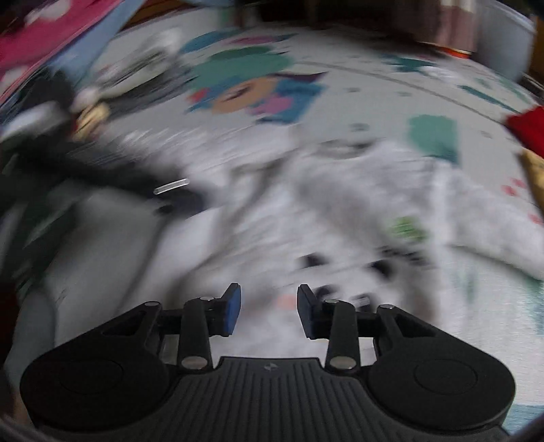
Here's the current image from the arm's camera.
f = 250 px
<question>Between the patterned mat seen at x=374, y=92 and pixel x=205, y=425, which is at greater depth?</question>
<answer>The patterned mat seen at x=374, y=92</answer>
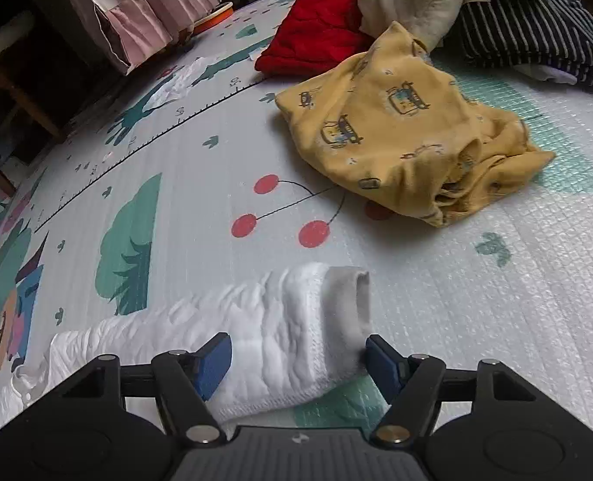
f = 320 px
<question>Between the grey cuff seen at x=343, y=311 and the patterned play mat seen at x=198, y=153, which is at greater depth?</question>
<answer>The patterned play mat</answer>
